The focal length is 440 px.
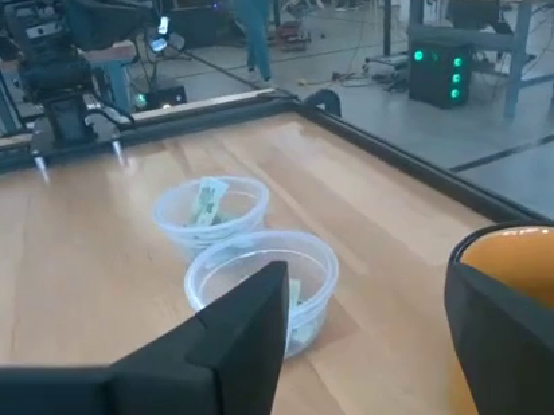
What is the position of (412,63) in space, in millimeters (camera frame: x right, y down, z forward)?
(1101, -1168, 3445)

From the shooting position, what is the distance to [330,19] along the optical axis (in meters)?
4.38

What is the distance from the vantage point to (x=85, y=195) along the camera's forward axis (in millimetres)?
585

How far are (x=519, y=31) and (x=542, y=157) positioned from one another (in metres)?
1.13

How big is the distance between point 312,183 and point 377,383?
1.030 ft

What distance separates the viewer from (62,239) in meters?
0.48

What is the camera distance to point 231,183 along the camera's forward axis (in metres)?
0.45

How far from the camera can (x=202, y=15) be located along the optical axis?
411.1cm

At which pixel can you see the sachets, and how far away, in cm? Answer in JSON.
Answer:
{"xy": [210, 199], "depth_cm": 43.2}

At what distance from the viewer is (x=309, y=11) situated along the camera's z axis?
172.41 inches

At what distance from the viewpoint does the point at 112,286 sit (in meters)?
0.40

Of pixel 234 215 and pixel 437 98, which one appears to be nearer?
pixel 234 215

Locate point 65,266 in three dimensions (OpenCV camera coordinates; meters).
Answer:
(-0.200, 0.057, 0.433)

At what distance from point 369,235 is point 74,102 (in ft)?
1.66

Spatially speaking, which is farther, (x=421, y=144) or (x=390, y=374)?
(x=421, y=144)

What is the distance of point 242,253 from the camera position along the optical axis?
1.118ft

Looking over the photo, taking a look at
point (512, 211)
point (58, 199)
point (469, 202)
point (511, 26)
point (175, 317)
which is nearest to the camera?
point (175, 317)

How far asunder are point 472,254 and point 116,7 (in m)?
0.48
